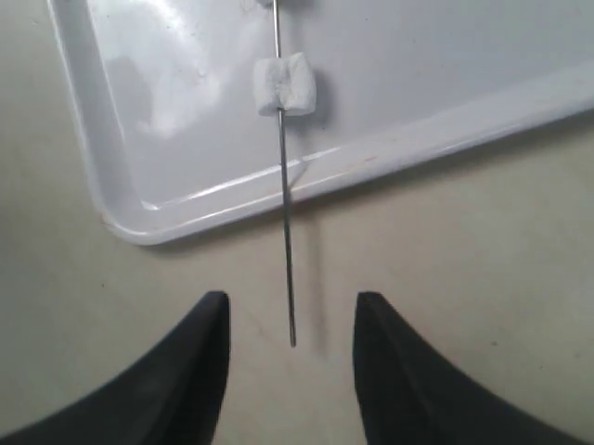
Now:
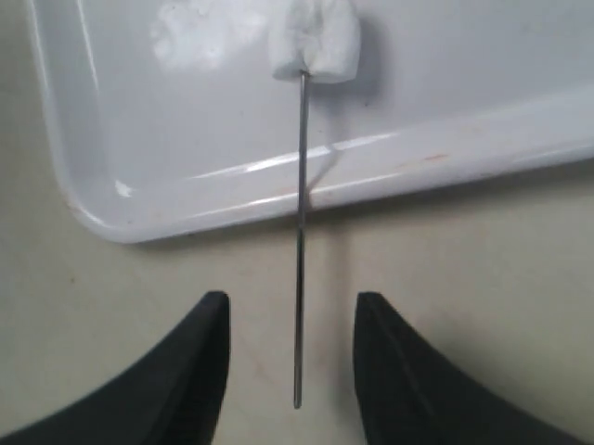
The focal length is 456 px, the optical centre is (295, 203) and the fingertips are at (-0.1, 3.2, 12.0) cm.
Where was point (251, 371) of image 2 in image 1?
[255, 333]
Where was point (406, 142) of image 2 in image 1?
[353, 150]
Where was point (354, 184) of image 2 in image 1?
[321, 182]
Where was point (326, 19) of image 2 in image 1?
[292, 73]
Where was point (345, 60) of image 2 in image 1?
[307, 99]
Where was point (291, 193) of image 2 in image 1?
[277, 192]
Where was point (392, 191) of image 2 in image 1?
[346, 183]
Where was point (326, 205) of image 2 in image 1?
[303, 198]
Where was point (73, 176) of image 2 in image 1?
[107, 199]
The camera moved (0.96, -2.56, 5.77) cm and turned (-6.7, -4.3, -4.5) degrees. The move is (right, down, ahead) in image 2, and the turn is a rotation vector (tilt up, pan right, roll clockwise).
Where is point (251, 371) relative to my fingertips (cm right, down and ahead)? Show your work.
Same point in image 1: (255, 333)
Lens distortion: small
With the camera's turn undone = (255, 333) rotated by (6.7, 4.3, 4.5) degrees = (282, 274)
Disparity in y = 274 - 371 = -97 px
Pixels from centre = 274 - 203 = 71 px
Depth = (focal length * move down - pixels from centre * move ahead) / disparity = (456 * (-2.56) - 71 * 5.77) / (-97) = (-1167.36 - 409.67) / (-97) = -1577.03 / (-97) = 16.3 cm
Right of the camera = (x - centre x) * depth / focal length = (251 - 295) * 16.3 / 456 = -1.6 cm
Down from the camera = (y - centre y) * depth / focal length = (371 - 203) * 16.3 / 456 = 6.0 cm
Offset = (right, down, depth) - fingertips = (-1.6, 6.0, 16.3) - (-0.1, 3.2, 12.0) = (-1.5, 2.8, 4.3) cm
Between the fingers? no
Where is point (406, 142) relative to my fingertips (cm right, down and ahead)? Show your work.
Same point in image 1: (353, 150)
Lens distortion: small
With the camera's turn undone = (353, 150) rotated by (6.7, 4.3, 4.5) degrees = (396, 100)
Disparity in y = 100 - 142 = -42 px
Pixels from centre = 100 - 203 = -103 px
Depth = (focal length * move down - pixels from centre * move ahead) / disparity = (456 * (-2.56) - (-103) * 5.77) / (-42) = (-1167.36 - (-594.31)) / (-42) = -573.05 / (-42) = 13.6 cm
Right of the camera = (x - centre x) * depth / focal length = (406 - 295) * 13.6 / 456 = 3.3 cm
Down from the camera = (y - centre y) * depth / focal length = (142 - 203) * 13.6 / 456 = -1.8 cm
Offset = (right, down, depth) - fingertips = (3.3, -1.8, 13.6) - (-0.1, 3.2, 12.0) = (3.4, -5.0, 1.6) cm
Between the fingers? no
